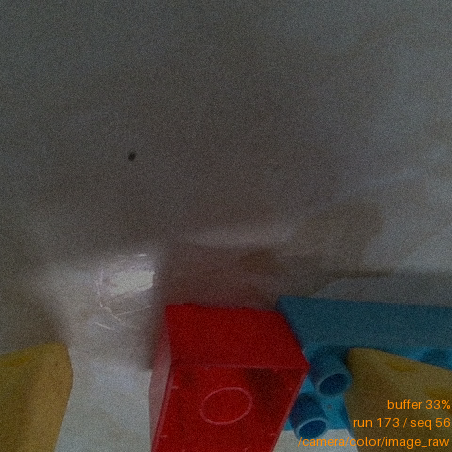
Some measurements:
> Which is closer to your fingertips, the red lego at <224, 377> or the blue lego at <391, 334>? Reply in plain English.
It's the red lego that's closer.
